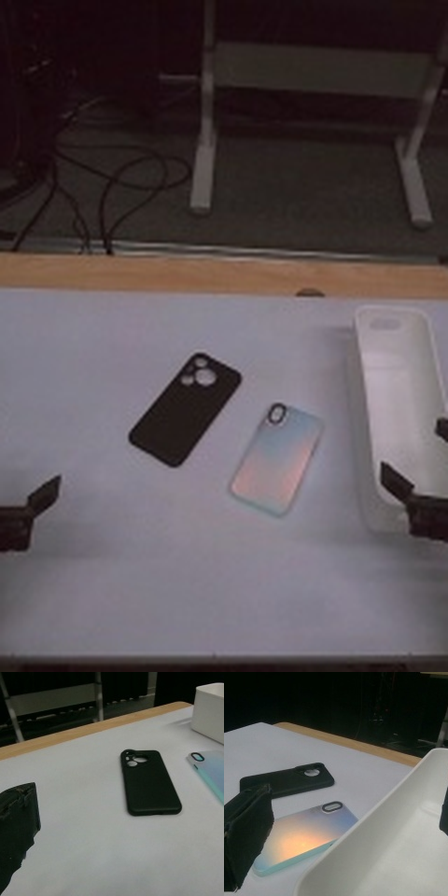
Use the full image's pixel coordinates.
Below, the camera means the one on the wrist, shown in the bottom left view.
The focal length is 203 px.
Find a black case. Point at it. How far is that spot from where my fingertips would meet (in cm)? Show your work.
Where the fingertips would meet: at (136, 797), depth ~ 11.4 cm
Black case: at (149, 782), depth ~ 32.2 cm
Forward = object depth - fingertip depth = 32.2 - 11.4 = 20.8 cm
Right of the fingertips ~ 3.8 cm
Down from the fingertips ~ -1.0 cm
Distance = sqrt(forward**2 + right**2 + down**2) = sqrt(20.8**2 + 3.8**2 + (-1.0)**2) = 21.2 cm
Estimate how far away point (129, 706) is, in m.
2.49
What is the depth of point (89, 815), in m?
0.28
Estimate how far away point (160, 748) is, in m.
0.42
